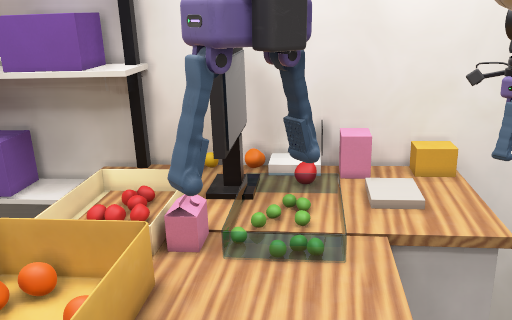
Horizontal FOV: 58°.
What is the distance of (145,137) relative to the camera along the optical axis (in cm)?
210.0

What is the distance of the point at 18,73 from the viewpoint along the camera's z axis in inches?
73.51

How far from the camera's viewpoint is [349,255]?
133.3 cm

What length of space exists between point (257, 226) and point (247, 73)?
78.9cm

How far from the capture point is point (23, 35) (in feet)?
5.993

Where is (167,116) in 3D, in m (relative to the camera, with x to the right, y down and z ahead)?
(-0.403, -0.198, 2.119)

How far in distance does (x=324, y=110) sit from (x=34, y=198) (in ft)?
4.366

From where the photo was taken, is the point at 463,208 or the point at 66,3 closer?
the point at 463,208

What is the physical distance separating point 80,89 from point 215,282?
1.315 m

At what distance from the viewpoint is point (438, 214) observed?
1550 mm

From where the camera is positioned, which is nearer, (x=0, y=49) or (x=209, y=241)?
(x=209, y=241)

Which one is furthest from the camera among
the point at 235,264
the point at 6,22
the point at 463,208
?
the point at 6,22

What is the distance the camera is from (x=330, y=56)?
1.948m

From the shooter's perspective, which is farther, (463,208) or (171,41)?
(171,41)

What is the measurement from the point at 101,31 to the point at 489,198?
184.4 cm

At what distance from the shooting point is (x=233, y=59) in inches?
64.50

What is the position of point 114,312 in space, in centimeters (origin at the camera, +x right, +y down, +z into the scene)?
(-29.5, 31.8, 97.0)

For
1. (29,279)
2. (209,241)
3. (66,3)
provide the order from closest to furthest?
(29,279)
(209,241)
(66,3)

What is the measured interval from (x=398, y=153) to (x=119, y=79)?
1.285m

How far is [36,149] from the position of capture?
7.393 ft

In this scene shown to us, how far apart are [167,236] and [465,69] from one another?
4.495ft

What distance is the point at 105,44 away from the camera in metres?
2.052

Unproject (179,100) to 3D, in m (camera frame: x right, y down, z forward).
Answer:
(-0.344, -0.267, 2.088)
